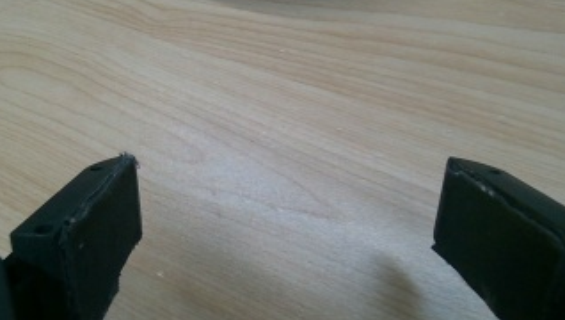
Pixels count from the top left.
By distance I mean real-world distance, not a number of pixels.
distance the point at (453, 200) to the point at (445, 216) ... 6 mm.
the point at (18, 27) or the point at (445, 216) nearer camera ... The point at (445, 216).
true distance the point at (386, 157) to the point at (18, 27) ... 172 mm.
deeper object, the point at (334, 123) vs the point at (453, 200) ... The point at (334, 123).
